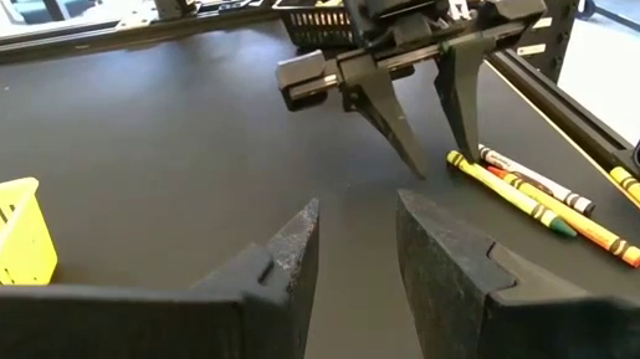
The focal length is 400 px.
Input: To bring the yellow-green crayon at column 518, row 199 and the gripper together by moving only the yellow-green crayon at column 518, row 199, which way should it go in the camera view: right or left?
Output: left
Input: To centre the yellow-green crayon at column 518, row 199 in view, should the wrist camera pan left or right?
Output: right
